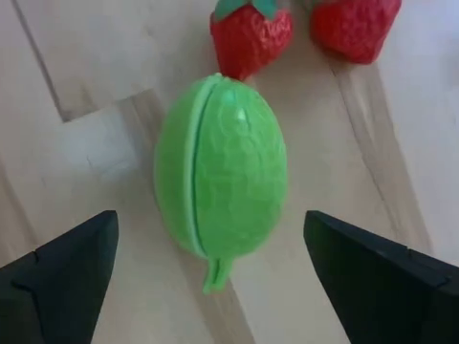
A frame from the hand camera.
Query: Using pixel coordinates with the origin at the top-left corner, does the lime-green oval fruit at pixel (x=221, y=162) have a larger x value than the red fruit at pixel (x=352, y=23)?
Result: no
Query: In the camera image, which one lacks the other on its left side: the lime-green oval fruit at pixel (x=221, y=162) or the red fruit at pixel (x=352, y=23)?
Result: the lime-green oval fruit
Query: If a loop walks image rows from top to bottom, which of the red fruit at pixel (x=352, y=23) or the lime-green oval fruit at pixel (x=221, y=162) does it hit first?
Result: the red fruit
